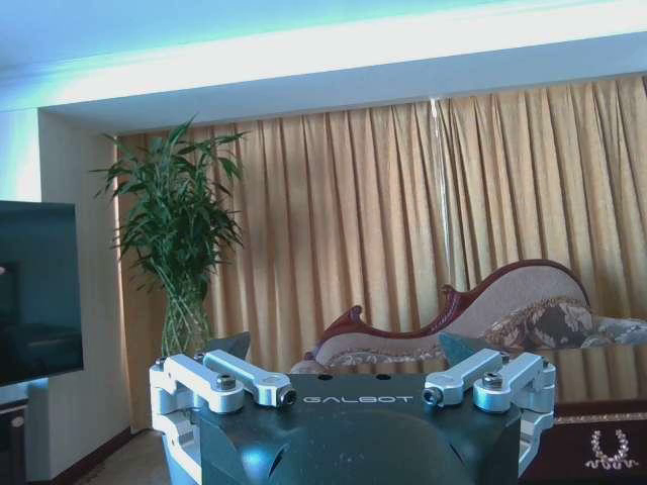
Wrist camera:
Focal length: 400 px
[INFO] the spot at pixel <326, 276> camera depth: 3.02 metres
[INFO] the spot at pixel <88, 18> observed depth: 2.00 metres
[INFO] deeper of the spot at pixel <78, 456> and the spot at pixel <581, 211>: the spot at pixel <581, 211>
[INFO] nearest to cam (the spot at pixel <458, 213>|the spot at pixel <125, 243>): the spot at pixel <125, 243>
